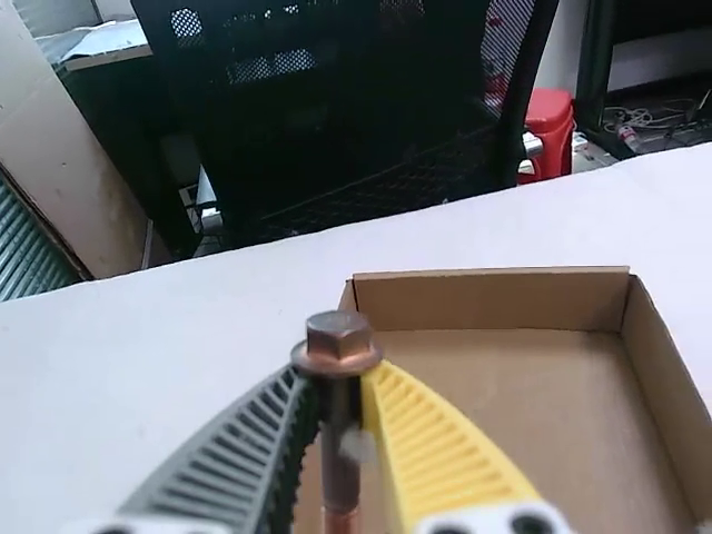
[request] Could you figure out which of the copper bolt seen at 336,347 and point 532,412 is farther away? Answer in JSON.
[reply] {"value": "point 532,412"}
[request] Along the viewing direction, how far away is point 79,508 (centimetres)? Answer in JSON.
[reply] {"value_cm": 24.4}
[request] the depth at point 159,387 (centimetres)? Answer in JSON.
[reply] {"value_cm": 30.3}
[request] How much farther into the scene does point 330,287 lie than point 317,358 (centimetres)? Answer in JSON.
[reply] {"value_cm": 24.2}
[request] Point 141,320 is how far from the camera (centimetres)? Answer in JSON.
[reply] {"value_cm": 35.8}
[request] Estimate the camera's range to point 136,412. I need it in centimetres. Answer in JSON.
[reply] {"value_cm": 29.0}
